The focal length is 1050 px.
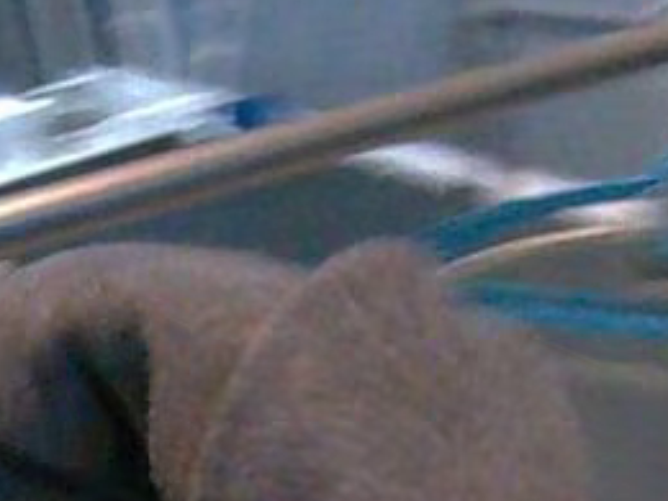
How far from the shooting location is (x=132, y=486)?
99 mm

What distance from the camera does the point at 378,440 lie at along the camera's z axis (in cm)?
6.9

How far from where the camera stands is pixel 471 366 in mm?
75

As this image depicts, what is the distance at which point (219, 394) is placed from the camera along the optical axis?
3.00 inches
